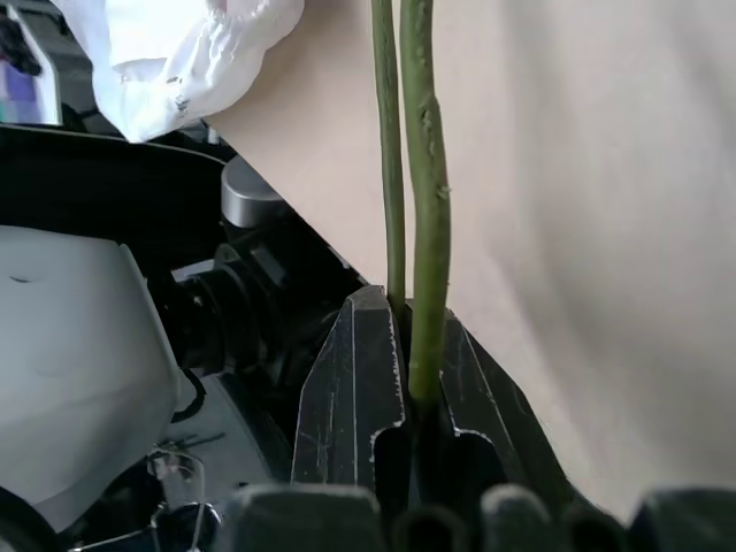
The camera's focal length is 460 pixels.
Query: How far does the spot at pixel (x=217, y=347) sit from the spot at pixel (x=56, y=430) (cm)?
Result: Straight line: 11.9 centimetres.
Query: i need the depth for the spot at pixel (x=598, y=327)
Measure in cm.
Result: I'd say 11.2 centimetres.
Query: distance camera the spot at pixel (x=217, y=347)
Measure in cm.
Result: 34.4 centimetres.
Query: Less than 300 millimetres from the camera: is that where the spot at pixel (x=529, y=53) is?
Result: Yes
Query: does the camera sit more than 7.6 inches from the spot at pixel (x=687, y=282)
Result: No
